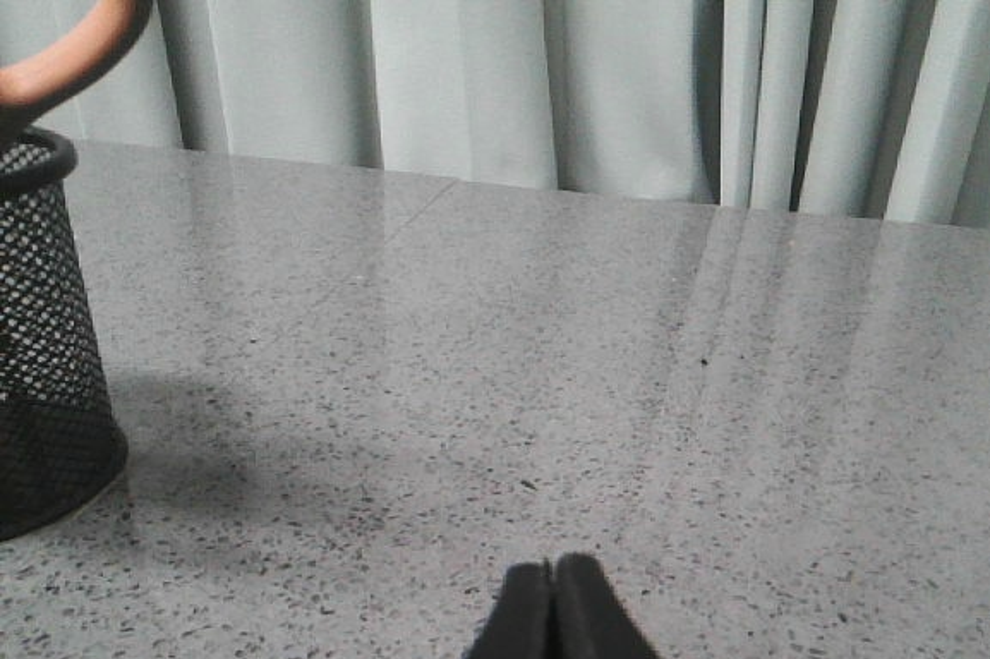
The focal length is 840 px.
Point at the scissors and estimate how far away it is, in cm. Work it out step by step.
Position in the image: (66, 67)
Edge pixels: (53, 44), (85, 87)
Span in pixels = sqrt((85 - 53)^2 + (87 - 44)^2) = 54 px
Real span ≈ 1.2 cm
Distance from the camera = focal length * real span / span in pixels = 840 * 1.2 / 54 = 18.7 cm
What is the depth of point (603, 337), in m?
0.379
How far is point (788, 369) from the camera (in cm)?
36.0
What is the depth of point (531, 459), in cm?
28.6
